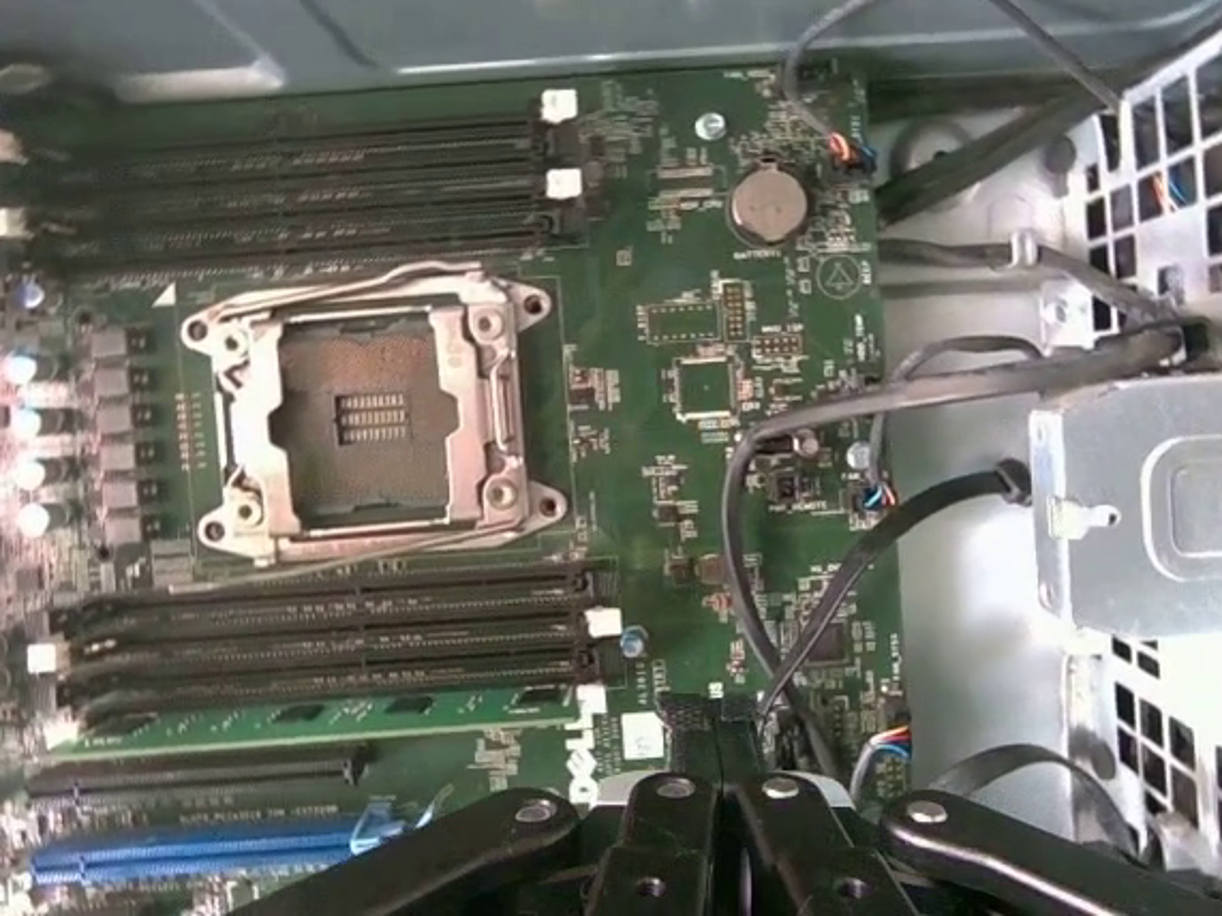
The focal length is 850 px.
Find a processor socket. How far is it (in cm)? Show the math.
Pixel: (369, 392)
Edges: (223, 424), (518, 401)
Span in the image = sqrt((518 - 223)^2 + (424 - 401)^2) = 296 px
Physical span: about 8.1 cm
Distance from the camera = focal length * physical span / span in the image = 850 * 8.1 / 296 = 23.3 cm
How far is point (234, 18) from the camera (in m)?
0.19
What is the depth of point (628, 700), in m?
0.24
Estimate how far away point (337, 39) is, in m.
0.21
